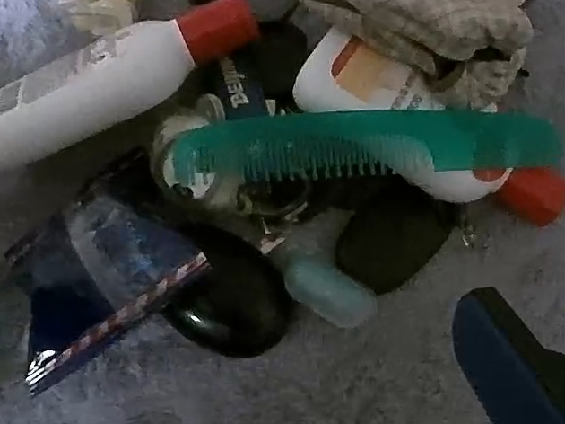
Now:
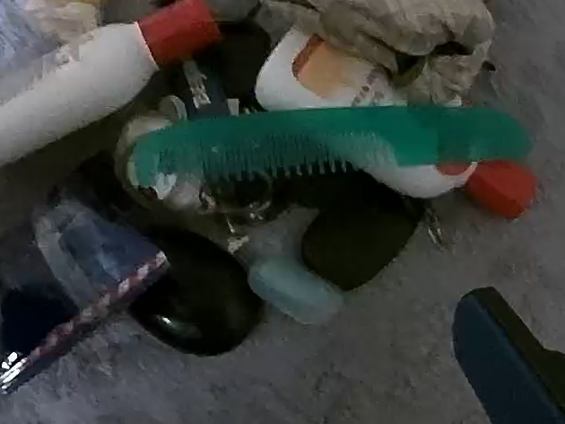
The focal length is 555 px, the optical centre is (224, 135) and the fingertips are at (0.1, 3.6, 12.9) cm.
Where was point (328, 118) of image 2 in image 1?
[366, 120]
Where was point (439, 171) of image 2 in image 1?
[476, 176]
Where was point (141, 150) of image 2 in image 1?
[178, 149]
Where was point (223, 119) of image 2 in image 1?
[261, 119]
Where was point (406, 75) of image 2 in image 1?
[446, 80]
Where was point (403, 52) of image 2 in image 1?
[442, 56]
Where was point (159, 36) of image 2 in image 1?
[197, 34]
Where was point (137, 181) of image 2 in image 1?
[174, 180]
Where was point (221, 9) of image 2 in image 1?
[258, 8]
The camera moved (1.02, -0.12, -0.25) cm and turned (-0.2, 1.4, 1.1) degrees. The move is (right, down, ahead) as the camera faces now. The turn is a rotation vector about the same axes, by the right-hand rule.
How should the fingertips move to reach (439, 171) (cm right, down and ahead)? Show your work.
Match in image 1: (476, 176)
Lens distortion: too large to triangulate
Depth ≈ 21.0 cm
Right of the camera ≈ 8.6 cm
Down from the camera ≈ 1.4 cm
Offset = (right, down, depth) − fingertips = (8.6, 1.4, 21.0) − (0.1, 3.6, 12.9) = (8.5, -2.2, 8.1) cm
Between the fingers? no
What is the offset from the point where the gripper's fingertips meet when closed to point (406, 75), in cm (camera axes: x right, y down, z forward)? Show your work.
Match in image 1: (446, 80)
Lens distortion: too large to triangulate
Depth ≈ 21.3 cm
Right of the camera ≈ 7.3 cm
Down from the camera ≈ -2.4 cm
Offset = (right, down, depth) − fingertips = (7.3, -2.4, 21.3) − (0.1, 3.6, 12.9) = (7.2, -6.0, 8.4) cm
Between the fingers? no
